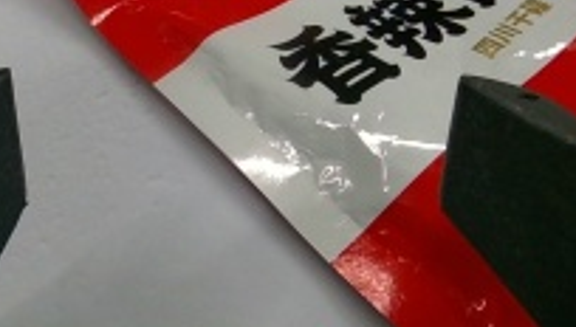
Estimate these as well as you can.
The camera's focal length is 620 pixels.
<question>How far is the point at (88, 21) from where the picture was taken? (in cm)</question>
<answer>Estimated at 15.7 cm.</answer>
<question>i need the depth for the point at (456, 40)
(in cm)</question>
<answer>15.6 cm.</answer>
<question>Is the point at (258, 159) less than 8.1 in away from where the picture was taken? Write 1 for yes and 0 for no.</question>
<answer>1</answer>
